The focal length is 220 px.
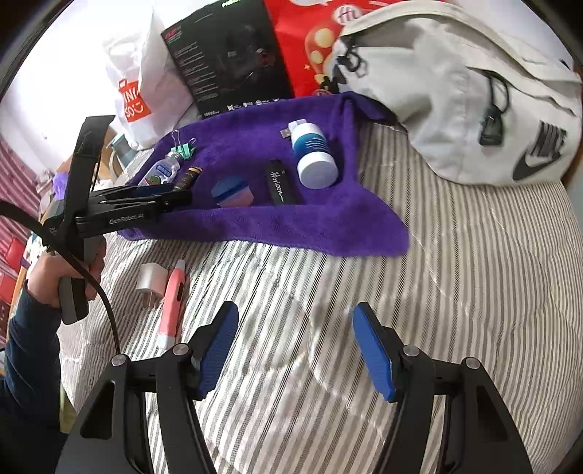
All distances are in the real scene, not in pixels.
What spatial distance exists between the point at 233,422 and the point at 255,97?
43.1cm

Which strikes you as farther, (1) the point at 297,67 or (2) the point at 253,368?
(1) the point at 297,67

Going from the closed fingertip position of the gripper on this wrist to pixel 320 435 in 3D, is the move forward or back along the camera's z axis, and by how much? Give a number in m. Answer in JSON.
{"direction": "back", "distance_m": 0.018}

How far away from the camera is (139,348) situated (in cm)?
17.2

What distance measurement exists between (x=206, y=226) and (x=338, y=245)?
119 mm

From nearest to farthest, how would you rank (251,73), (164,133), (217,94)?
(251,73)
(217,94)
(164,133)

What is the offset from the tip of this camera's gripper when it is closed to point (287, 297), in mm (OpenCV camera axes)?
(-7, 1, 38)

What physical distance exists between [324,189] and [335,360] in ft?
0.485

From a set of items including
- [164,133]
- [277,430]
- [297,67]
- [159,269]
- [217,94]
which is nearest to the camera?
[277,430]

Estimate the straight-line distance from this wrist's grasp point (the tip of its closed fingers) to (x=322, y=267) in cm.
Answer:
5.2

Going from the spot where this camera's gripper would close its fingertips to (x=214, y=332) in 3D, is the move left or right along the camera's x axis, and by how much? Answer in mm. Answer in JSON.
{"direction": "left", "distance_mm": 32}

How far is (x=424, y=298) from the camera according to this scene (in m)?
0.141

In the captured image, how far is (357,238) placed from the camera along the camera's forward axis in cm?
16.0

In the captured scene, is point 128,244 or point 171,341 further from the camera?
point 128,244

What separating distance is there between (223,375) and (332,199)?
0.159 meters

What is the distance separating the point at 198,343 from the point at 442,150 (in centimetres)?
22.8

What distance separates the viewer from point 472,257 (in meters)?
0.143

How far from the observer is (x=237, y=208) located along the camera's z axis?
6.87 inches

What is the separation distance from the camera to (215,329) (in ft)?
0.260

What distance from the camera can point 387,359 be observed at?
0.066m

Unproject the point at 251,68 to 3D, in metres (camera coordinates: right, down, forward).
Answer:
(-0.070, -0.283, 0.263)

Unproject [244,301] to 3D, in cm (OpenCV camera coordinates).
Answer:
(-4.2, 4.3, 17.5)

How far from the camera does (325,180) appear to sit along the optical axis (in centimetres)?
19.8

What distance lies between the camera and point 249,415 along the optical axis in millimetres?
127

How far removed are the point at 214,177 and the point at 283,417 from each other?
26.7 cm

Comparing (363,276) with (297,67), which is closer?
(363,276)

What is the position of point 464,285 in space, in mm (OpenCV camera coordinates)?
(130, 29, 136)
